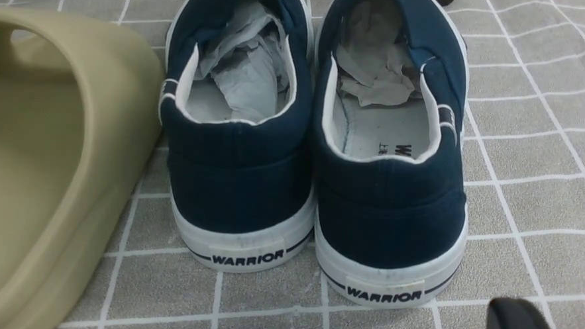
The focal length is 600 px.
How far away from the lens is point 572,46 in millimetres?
458

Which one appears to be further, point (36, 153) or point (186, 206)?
point (36, 153)

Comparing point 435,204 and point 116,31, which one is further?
point 116,31

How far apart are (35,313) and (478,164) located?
25.0cm

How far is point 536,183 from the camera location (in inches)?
13.40

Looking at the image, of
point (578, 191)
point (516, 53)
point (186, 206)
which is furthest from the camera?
point (516, 53)

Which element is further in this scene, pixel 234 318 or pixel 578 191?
pixel 578 191

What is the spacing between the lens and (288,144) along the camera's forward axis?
10.24 inches

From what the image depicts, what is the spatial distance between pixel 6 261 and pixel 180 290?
0.086 m

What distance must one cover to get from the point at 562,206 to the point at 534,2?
260 mm

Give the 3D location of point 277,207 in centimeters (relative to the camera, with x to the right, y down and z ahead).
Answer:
(-0.7, 2.0, 27.5)

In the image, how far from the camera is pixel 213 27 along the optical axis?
29.9cm

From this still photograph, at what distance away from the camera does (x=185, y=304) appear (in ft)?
0.957

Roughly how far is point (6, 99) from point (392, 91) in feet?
0.721

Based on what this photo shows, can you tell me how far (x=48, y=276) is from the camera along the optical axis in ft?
0.883

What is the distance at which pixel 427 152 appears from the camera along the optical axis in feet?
0.765

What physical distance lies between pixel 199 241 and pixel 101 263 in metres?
0.062

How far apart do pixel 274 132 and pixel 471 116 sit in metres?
0.191

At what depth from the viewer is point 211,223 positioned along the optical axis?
0.907ft

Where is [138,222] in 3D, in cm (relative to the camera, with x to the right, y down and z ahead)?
(-8.5, 3.3, 33.8)

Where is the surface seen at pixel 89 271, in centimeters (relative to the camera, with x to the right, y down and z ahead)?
(-9.8, 5.2, 29.7)

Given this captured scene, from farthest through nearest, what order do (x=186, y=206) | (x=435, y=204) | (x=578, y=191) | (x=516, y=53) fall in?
(x=516, y=53) > (x=578, y=191) > (x=186, y=206) > (x=435, y=204)

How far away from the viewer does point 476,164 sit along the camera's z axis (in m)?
0.358
